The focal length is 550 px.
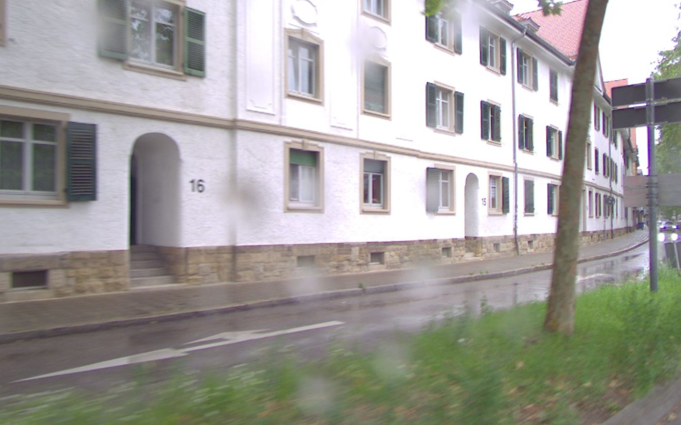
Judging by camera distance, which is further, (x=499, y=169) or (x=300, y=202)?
(x=499, y=169)

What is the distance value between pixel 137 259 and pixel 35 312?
395cm

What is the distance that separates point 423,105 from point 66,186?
12.7 meters

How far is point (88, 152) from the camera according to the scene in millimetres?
10708

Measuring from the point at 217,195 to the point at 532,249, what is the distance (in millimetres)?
18333

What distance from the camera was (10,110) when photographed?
976cm

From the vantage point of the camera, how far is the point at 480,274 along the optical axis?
1687 cm

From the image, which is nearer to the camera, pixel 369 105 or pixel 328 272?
pixel 328 272

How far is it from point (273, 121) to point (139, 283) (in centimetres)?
523

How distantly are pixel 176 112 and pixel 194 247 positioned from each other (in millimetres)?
3021

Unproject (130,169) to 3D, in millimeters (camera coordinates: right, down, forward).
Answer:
(-5475, -1076, 13847)

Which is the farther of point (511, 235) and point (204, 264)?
point (511, 235)

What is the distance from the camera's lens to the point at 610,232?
41.9m

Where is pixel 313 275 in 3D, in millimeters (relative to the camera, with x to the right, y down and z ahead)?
(-729, 1647, 14670)

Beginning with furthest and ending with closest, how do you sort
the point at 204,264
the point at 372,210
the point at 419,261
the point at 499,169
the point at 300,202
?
the point at 499,169
the point at 419,261
the point at 372,210
the point at 300,202
the point at 204,264

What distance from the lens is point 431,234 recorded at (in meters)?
19.8

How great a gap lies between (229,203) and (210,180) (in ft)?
2.51

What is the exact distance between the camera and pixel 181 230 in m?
12.4

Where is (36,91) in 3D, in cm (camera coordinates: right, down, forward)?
(-582, -223, 1003)

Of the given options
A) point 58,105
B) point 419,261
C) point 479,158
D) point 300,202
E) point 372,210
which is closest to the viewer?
point 58,105

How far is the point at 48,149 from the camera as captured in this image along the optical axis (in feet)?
35.6

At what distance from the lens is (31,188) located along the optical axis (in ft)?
34.8

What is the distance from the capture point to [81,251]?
10.6 m
